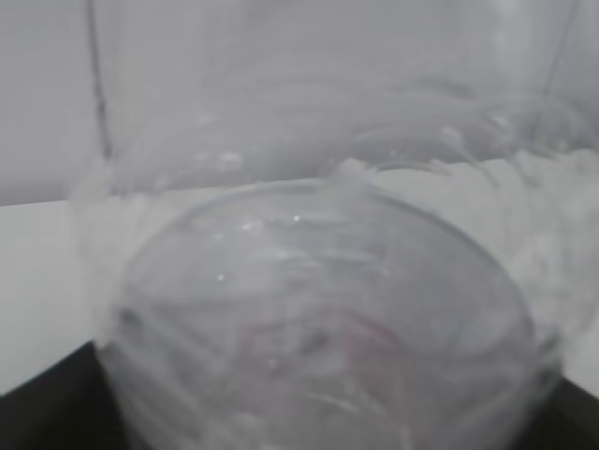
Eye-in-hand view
Query: How far is the spot at (1,120) from me, looking through this camera? No need to be exact. Reply in plain English.
Result: 30 centimeters or so.
Query: Determine whether the spot at (81,216) is positioned at a distance of less than 60 centimeters from the camera. Answer yes or no.
Result: Yes
Query: Tell me the distance from the viewpoint to the spot at (43,280). No need to be exact. Reply in plain English.
Result: The depth is 24 centimeters.
Query: Find the real distance, not the image one, between the spot at (81,216) and the spot at (1,120). No need to be exact. Reply in plain English.
Result: Straight line: 8 centimeters.
